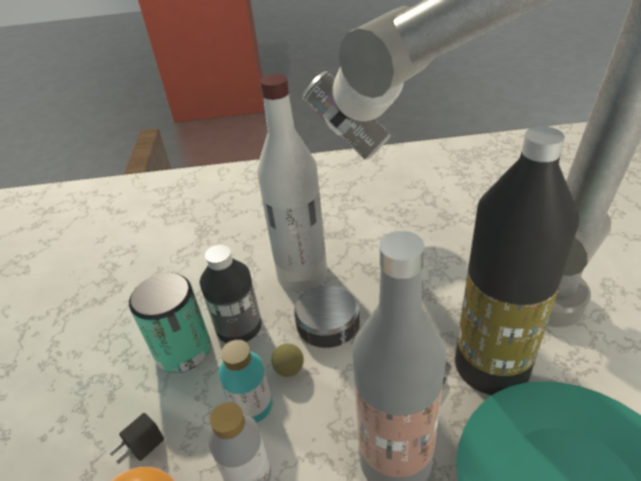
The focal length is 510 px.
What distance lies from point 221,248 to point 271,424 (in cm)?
21.2

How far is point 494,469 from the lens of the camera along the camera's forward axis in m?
0.517

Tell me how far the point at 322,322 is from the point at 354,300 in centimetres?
5.4

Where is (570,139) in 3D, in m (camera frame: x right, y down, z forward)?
(0.477, -0.192, 0.978)

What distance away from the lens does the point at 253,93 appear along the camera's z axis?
275.0 cm

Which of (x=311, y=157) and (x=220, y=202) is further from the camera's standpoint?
(x=220, y=202)

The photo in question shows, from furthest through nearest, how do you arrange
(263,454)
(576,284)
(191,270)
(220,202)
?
(220,202) → (191,270) → (576,284) → (263,454)

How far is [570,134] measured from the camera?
99.2cm

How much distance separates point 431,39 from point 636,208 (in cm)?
54.8

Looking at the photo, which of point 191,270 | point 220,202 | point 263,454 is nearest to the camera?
point 263,454

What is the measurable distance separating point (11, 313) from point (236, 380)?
0.424 m

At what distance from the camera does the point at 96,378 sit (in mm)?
650

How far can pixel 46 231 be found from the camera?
35.15 inches

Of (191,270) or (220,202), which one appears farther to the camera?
(220,202)

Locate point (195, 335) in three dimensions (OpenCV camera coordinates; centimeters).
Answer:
(-15.1, 11.5, 62.3)

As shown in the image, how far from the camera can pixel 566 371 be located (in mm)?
603

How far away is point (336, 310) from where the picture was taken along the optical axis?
65.7cm

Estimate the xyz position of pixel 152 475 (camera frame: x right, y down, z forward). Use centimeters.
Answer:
(-15.7, 22.0, 47.9)

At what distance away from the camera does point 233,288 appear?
614 millimetres

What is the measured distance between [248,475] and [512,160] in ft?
2.356

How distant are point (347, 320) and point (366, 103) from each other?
0.863 feet

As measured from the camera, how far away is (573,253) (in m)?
0.572
